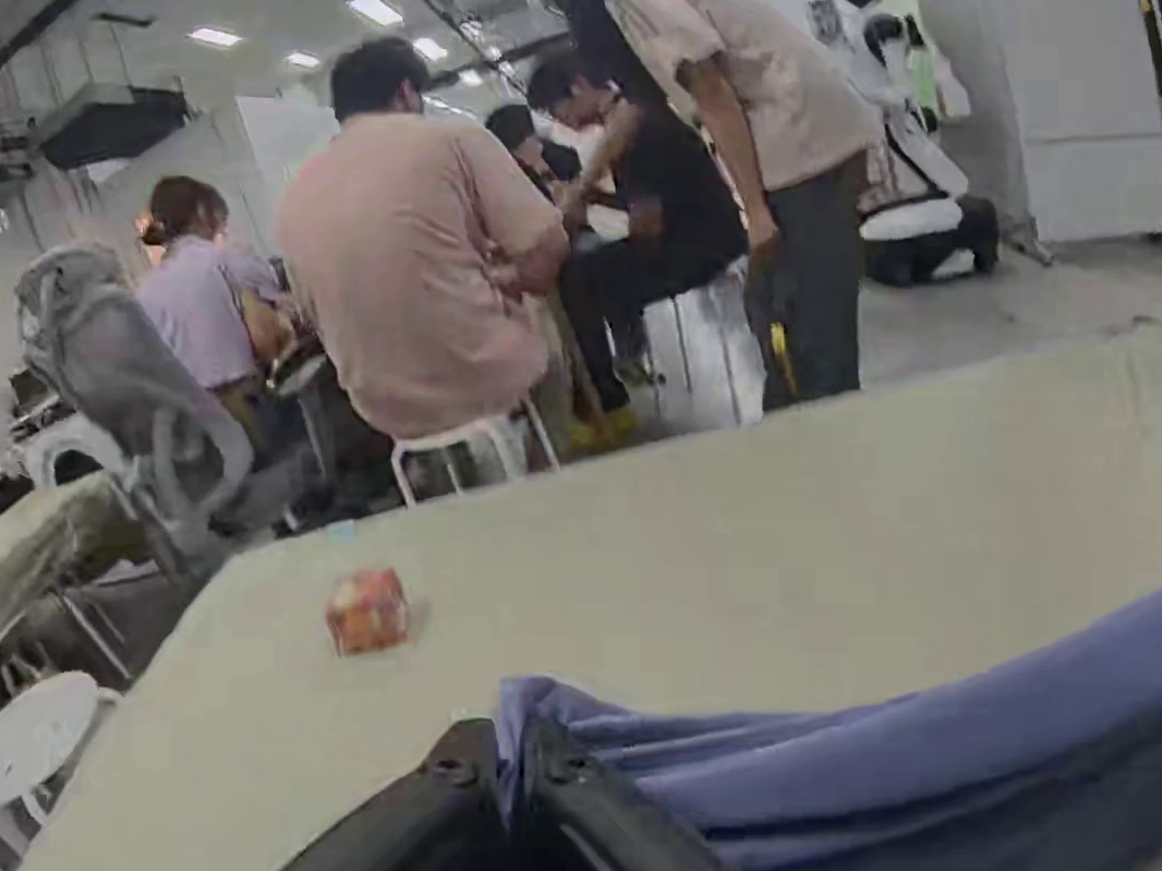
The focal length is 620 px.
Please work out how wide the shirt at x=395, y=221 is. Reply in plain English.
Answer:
528 mm or so.
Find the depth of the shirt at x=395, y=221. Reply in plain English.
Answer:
Depth: 1075 mm.
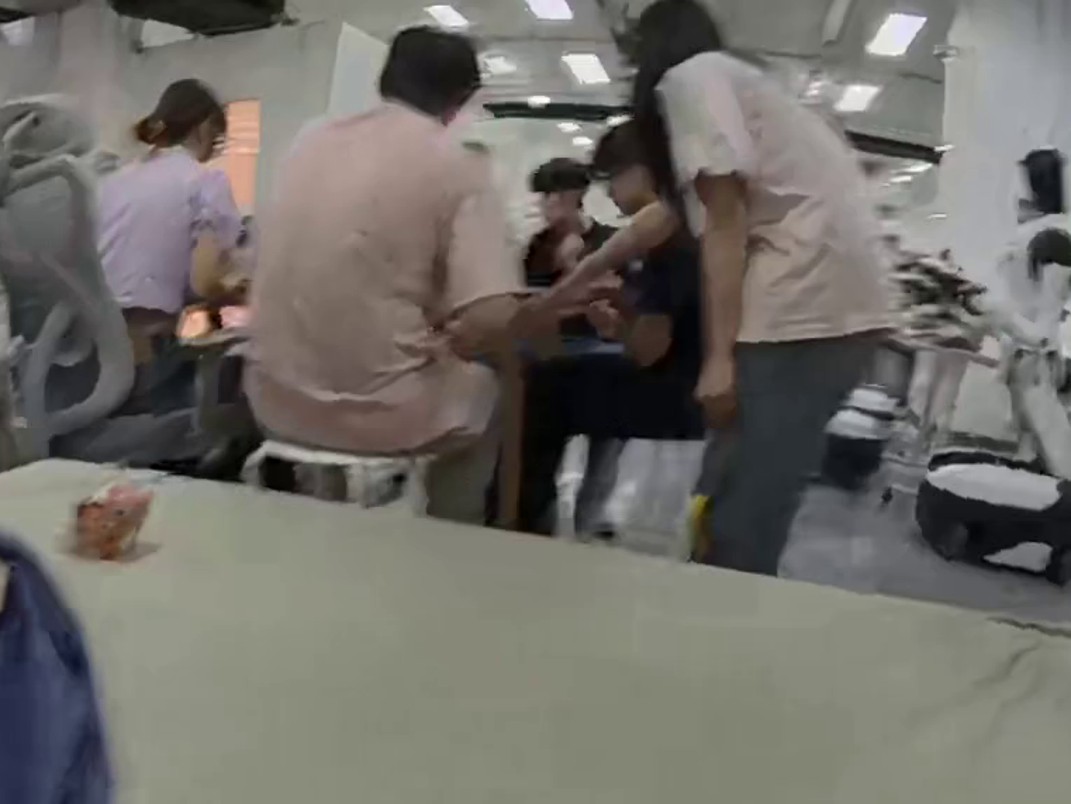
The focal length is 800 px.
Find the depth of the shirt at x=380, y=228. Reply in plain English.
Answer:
Depth: 1363 mm.
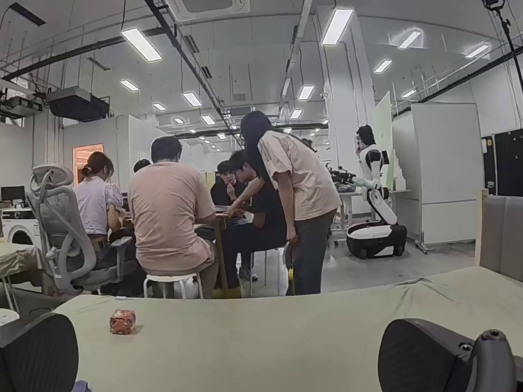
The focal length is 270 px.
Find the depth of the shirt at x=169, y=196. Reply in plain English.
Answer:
Depth: 1492 mm.
